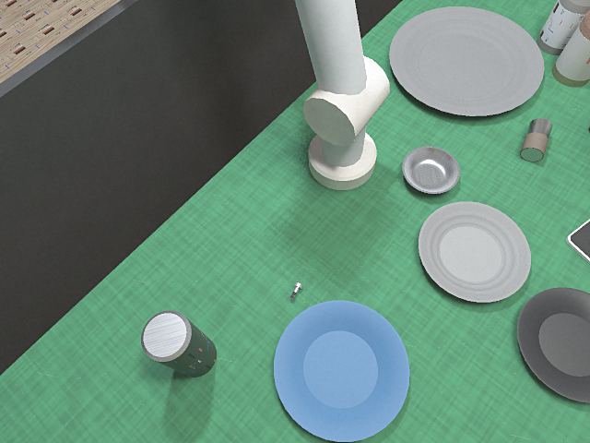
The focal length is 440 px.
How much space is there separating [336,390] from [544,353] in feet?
0.870

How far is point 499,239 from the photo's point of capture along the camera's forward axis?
615 millimetres

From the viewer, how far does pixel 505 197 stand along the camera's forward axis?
65.2 centimetres

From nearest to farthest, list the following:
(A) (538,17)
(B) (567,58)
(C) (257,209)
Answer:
1. (C) (257,209)
2. (B) (567,58)
3. (A) (538,17)

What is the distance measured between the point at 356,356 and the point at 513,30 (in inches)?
25.27

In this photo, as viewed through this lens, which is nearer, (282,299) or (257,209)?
(282,299)

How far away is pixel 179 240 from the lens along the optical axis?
0.647m

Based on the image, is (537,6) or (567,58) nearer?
(567,58)

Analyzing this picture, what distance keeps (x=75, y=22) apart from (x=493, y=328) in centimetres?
222.5

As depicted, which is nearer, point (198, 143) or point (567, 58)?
point (567, 58)

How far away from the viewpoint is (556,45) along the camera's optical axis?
0.756 meters

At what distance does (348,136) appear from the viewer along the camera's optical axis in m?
0.546

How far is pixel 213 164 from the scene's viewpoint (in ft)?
3.197

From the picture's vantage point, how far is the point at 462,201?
0.631 m

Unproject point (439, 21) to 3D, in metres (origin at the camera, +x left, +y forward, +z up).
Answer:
(-0.267, 0.806, 0.369)

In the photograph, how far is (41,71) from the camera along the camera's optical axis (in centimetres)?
54.9

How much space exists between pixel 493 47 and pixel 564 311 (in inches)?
18.90

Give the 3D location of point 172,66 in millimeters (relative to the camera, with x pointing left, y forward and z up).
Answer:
(200, 714, 253)

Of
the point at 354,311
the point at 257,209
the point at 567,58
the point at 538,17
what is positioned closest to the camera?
the point at 354,311

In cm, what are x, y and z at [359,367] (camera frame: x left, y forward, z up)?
(-8.2, 55.1, -18.5)

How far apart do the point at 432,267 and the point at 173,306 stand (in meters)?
0.360

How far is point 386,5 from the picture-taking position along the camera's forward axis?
3.862ft

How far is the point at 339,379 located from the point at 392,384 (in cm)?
6.4
